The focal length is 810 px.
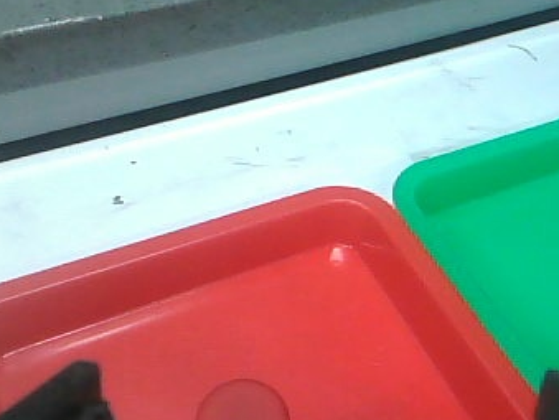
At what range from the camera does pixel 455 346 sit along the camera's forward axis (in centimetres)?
41.8

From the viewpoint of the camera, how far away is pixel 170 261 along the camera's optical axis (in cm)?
45.3

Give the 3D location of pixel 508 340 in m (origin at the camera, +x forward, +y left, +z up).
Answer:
(0.417, -0.120, -0.068)

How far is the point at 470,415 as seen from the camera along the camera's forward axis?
16.17 inches

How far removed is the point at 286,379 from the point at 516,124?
0.28 meters

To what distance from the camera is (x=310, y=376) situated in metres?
0.43

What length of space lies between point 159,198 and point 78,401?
430mm

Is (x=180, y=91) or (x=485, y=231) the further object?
(x=180, y=91)

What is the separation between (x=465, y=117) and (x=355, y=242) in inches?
6.43

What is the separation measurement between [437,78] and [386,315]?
23.9 centimetres

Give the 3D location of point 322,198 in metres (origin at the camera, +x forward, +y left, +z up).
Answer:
(0.483, -0.026, 0.007)

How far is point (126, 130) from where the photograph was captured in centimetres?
58.3

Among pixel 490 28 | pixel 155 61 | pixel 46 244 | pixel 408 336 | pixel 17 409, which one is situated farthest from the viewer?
pixel 490 28

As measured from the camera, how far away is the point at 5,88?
496 millimetres

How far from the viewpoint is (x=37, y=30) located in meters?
0.48

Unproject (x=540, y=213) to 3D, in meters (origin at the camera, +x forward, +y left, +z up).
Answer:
(0.521, -0.171, -0.002)

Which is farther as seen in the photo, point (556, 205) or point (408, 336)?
point (556, 205)

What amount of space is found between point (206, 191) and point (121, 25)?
0.11 metres

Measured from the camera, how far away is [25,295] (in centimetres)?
42.7

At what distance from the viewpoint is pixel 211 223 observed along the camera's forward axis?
46.5cm

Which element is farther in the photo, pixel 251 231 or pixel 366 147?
pixel 366 147

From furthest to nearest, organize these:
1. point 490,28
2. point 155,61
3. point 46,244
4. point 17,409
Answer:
point 490,28
point 155,61
point 46,244
point 17,409

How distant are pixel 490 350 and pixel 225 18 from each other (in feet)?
0.88
